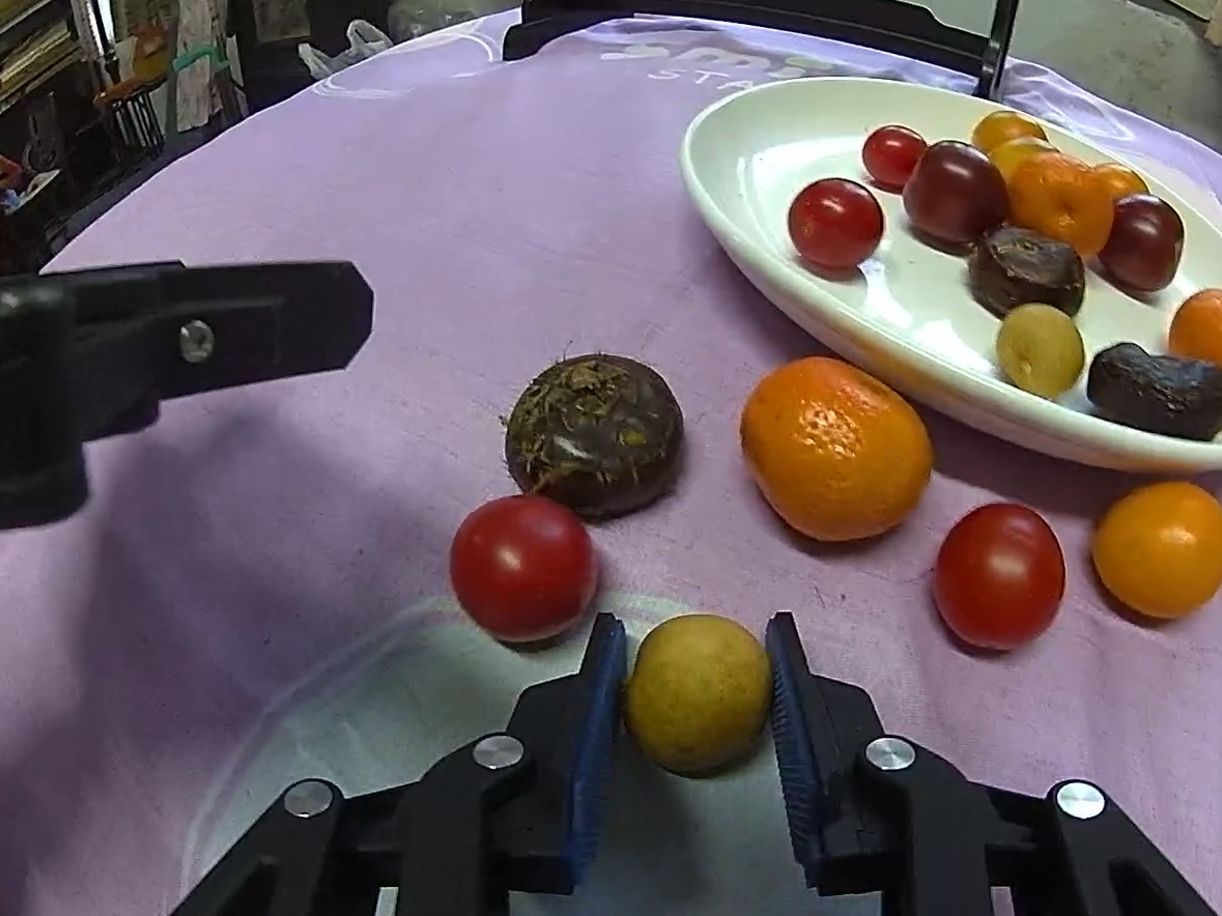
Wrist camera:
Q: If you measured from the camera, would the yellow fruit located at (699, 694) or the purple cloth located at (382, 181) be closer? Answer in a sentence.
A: For the yellow fruit located at (699, 694) versus the purple cloth located at (382, 181), closer to the camera is the yellow fruit.
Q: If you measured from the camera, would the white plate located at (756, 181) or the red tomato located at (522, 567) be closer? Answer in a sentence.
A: For the white plate located at (756, 181) versus the red tomato located at (522, 567), closer to the camera is the red tomato.
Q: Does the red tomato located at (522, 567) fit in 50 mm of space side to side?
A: yes
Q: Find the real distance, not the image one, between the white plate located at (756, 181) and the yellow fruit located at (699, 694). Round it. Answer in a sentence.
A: Between the white plate located at (756, 181) and the yellow fruit located at (699, 694), the distance is 20 cm.
